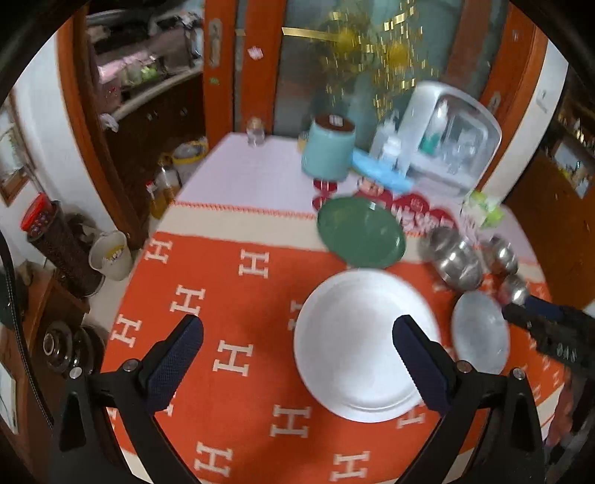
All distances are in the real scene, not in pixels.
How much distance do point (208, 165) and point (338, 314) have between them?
17.44 inches

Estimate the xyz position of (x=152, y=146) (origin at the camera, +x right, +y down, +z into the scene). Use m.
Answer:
(-0.911, -0.674, 1.129)

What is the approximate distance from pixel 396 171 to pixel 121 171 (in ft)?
4.081

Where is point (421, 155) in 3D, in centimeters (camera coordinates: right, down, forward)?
(30.3, -23.3, 45.6)

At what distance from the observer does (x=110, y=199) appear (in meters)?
0.838

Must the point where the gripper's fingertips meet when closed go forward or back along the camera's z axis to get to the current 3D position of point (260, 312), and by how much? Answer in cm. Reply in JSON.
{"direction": "forward", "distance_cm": 18.0}

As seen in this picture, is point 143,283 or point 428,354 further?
point 143,283

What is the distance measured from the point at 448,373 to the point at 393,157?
0.570m

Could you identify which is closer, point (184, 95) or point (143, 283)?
point (143, 283)

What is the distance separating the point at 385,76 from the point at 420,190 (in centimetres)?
33.5

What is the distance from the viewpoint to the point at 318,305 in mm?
310

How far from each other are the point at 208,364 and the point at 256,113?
2.047ft

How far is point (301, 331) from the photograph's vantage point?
0.283 meters

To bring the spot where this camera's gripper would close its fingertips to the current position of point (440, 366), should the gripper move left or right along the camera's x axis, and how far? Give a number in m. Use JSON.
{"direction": "right", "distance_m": 0.056}

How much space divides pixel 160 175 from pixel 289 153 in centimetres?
110.5

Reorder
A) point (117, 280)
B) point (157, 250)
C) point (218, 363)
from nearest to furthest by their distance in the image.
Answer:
1. point (218, 363)
2. point (157, 250)
3. point (117, 280)

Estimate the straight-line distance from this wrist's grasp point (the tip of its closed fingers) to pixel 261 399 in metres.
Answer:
0.190

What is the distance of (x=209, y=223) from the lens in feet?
1.284

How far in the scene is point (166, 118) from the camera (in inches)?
46.61

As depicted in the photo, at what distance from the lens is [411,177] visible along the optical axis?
0.533 metres

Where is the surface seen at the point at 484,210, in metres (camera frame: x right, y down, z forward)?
(0.540, -0.119, 0.481)

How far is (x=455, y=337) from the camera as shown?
29.1 cm

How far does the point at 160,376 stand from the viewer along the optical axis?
0.068 metres

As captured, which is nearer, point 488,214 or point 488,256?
point 488,256

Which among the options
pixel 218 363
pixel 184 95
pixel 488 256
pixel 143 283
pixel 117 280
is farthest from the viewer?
pixel 184 95

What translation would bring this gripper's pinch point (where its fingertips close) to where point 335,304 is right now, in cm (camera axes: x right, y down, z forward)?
(5.8, 4.1, 19.2)

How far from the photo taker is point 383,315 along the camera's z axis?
0.324m
